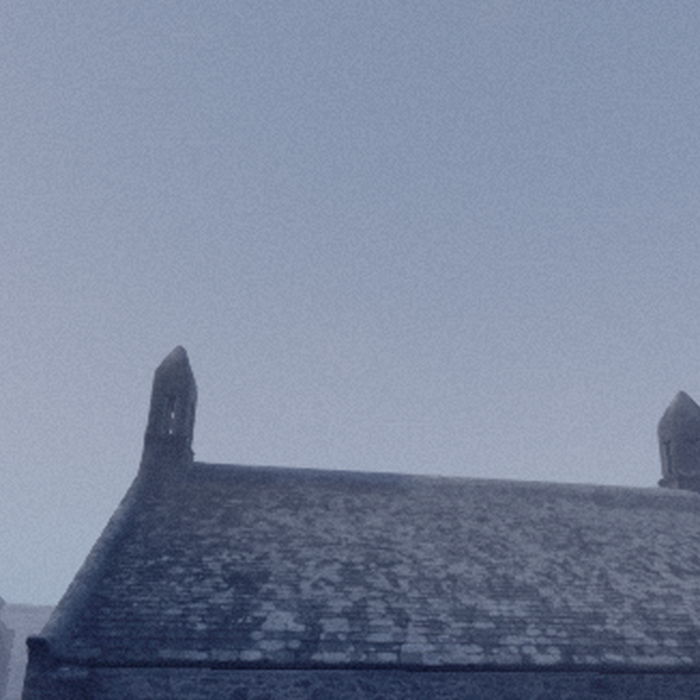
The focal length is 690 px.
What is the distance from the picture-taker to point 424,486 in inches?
900

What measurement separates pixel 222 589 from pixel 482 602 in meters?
6.61

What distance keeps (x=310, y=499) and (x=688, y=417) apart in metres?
15.0

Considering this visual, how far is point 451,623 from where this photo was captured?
52.4 ft

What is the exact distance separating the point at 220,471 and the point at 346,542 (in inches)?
220

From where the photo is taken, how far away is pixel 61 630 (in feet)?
48.1

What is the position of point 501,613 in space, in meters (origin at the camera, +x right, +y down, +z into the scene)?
(3.86, 6.79, 16.48)

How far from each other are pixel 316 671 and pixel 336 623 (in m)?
1.36

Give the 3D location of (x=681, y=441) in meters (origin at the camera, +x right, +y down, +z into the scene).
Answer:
(12.58, 3.62, 24.93)

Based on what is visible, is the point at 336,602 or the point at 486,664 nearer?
the point at 486,664

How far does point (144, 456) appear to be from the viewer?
2196 cm

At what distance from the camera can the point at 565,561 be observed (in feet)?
62.1

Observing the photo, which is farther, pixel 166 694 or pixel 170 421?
pixel 170 421

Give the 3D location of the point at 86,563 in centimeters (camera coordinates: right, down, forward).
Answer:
(-648, 545, 1694)

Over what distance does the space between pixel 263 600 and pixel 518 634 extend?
632 cm

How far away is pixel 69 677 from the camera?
1384 centimetres

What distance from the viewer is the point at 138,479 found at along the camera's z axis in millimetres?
21240

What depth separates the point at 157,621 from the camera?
15.4 meters

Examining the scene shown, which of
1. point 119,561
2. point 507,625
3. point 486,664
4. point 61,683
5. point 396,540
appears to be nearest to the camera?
point 61,683

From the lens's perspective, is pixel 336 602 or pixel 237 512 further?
pixel 237 512

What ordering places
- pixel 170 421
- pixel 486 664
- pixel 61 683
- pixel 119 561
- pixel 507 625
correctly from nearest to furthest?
1. pixel 61 683
2. pixel 486 664
3. pixel 507 625
4. pixel 119 561
5. pixel 170 421

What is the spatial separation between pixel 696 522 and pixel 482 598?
32.4ft

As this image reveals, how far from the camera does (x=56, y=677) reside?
13802mm
